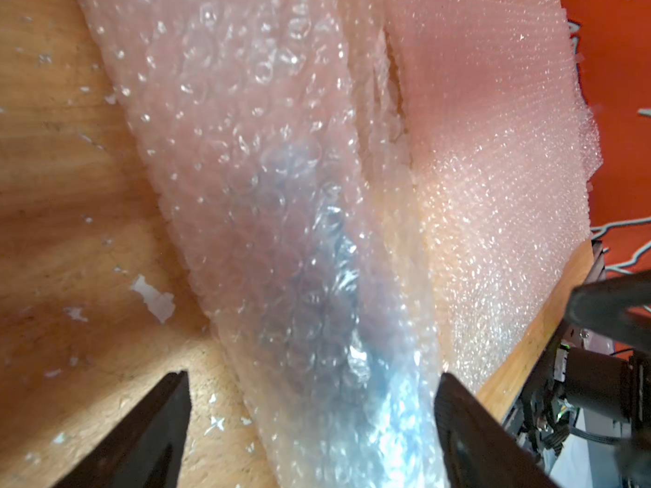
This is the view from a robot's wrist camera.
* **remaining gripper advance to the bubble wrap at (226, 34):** 5.0 cm
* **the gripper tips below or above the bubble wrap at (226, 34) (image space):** below
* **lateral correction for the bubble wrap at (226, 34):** left 2.8 cm
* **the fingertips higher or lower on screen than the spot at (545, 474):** higher
